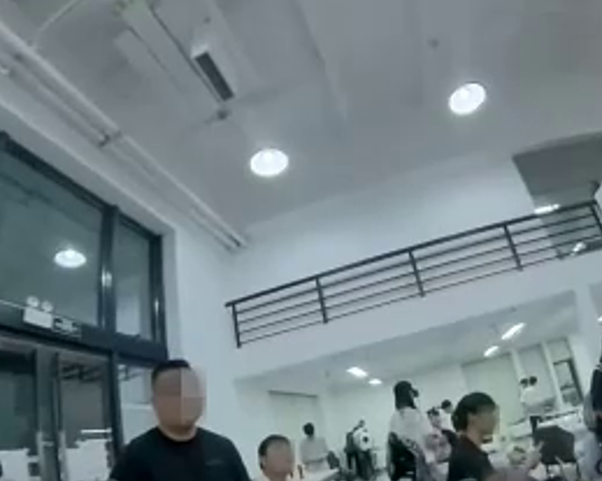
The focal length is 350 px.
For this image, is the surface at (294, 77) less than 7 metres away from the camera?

Yes.

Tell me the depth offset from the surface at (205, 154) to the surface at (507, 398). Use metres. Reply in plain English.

The offset in depth of the surface at (507, 398) relative to the surface at (205, 154) is 1.09 metres.

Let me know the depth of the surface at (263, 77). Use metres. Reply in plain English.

The distance between the lens and the surface at (263, 77) is 4.56 metres.

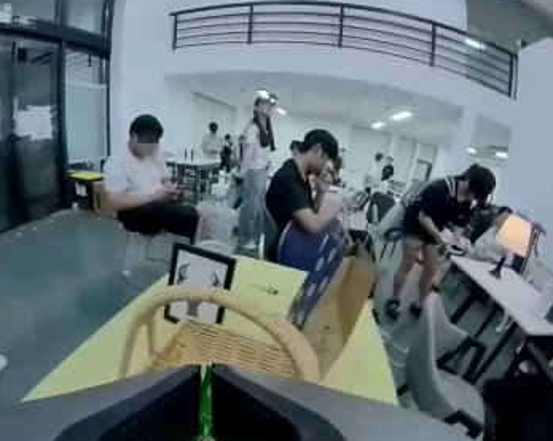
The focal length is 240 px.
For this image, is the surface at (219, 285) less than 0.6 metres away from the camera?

Yes.

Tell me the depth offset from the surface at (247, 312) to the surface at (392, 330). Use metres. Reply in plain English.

The offset in depth of the surface at (392, 330) relative to the surface at (247, 312) is 1.74 metres.

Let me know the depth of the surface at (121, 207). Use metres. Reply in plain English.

The distance between the lens and the surface at (121, 207) is 1.38 metres.

